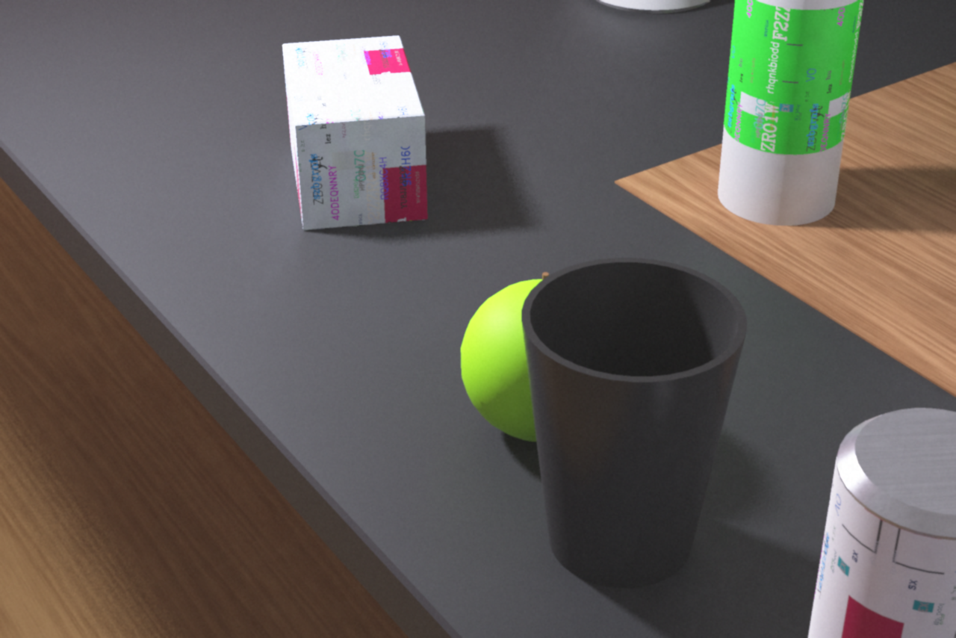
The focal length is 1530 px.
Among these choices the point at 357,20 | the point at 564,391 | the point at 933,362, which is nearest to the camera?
the point at 564,391

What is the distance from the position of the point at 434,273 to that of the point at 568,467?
228 mm

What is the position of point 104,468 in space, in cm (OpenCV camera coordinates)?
(-38.8, 15.5, 159.1)

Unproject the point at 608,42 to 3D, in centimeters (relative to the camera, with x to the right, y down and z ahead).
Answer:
(8.2, -17.4, 96.6)

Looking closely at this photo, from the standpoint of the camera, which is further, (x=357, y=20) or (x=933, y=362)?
(x=357, y=20)

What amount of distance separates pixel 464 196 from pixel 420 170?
44 millimetres

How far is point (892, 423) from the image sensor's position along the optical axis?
0.42 m

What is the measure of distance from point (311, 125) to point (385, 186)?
0.165 ft

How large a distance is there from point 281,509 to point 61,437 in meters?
0.28

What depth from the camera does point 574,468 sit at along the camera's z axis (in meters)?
0.53

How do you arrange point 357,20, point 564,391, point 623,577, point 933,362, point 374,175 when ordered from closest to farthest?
point 564,391
point 623,577
point 933,362
point 374,175
point 357,20

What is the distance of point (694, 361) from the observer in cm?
55.7

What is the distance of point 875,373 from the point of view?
0.67 metres

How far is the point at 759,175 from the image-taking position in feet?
2.50

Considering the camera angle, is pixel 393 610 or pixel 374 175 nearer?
pixel 393 610

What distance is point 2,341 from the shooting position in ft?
5.86

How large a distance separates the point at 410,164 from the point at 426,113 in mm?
129

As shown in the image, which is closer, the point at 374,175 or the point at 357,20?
the point at 374,175

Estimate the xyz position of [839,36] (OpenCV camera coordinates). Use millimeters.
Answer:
(170, -132, 720)

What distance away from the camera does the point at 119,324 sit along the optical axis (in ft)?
5.95

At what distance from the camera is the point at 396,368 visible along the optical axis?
672 mm

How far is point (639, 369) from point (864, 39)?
47.8 centimetres

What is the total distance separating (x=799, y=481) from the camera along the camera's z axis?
23.88 inches
